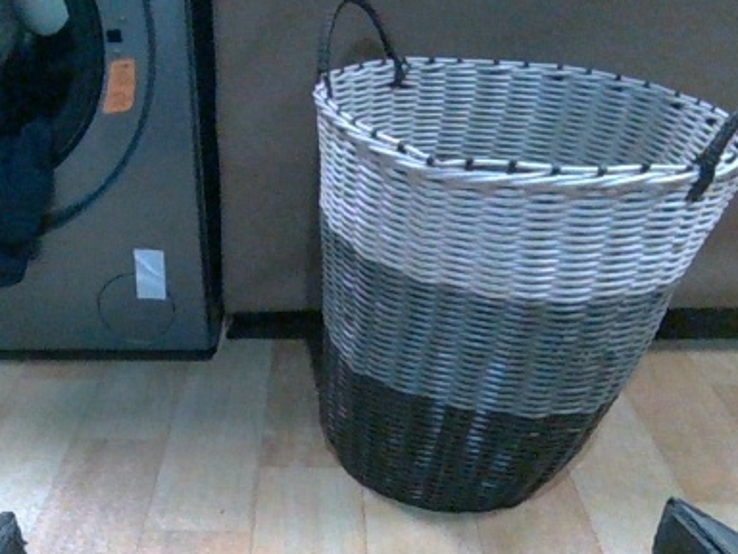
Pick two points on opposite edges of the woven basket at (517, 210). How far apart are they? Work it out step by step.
Physical span ≈ 53.1 cm
Edge pixels: (475, 510), (554, 67)
Span in the image = √((554 − 475)² + (510 − 67)²) = 450 px
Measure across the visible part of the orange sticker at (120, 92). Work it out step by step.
Physical span ≈ 6.1 cm
Edge pixels: (120, 60), (120, 112)
Span in the image = 112 − 60 = 52 px
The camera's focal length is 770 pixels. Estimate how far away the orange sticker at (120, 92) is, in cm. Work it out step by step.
Distance = focal length × physical span / span in the image = 770 × 6.1 / 52 = 90.3 cm
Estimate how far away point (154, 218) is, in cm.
101.2
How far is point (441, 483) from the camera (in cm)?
85.7
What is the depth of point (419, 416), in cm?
81.9
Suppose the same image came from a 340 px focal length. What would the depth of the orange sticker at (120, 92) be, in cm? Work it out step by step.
Distance = focal length × physical span / span in the image = 340 × 6.1 / 52 = 39.9 cm
